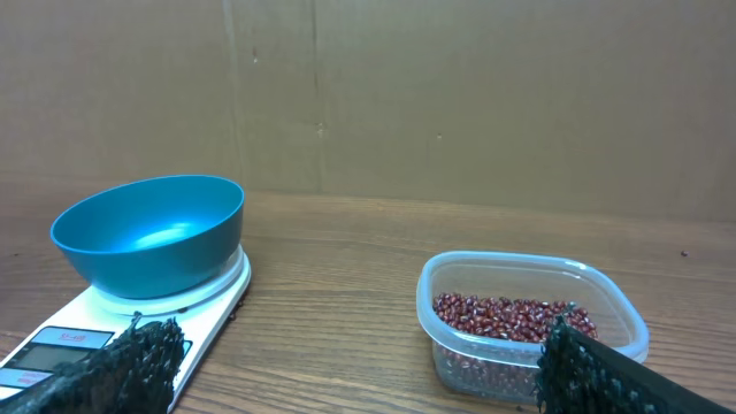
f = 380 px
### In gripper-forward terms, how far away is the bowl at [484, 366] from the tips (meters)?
0.119

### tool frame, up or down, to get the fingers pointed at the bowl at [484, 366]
down

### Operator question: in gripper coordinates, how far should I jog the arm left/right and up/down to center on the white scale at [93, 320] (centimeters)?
left by 24.6 and down by 16.2

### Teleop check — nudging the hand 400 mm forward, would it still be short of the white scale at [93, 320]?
no

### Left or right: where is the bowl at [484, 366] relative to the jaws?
right

